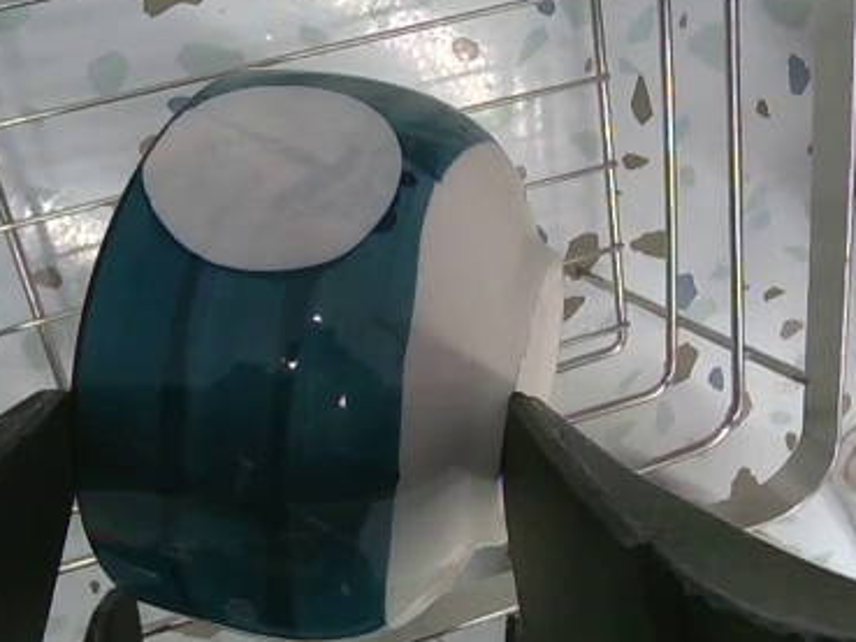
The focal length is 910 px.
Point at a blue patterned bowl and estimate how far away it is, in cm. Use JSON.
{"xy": [325, 297], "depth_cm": 13.4}
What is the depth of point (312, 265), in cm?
13.6
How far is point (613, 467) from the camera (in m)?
0.110
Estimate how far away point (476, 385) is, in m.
0.142
